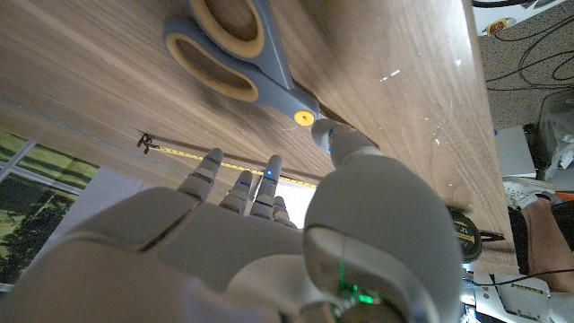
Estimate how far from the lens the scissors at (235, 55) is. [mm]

Around 125 millimeters.

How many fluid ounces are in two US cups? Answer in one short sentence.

Two US cups hold 16 fluid ounces.

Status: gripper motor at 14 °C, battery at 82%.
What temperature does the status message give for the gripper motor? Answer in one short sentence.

The gripper motor is at 14 °C.

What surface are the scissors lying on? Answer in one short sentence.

They are lying on a wood-grain tabletop.

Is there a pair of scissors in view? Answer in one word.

Yes

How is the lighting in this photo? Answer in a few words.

Bright near the window, shadowed elsewhere

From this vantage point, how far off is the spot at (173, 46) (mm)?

Around 132 millimeters.

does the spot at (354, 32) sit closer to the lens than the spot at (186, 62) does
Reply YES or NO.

YES.

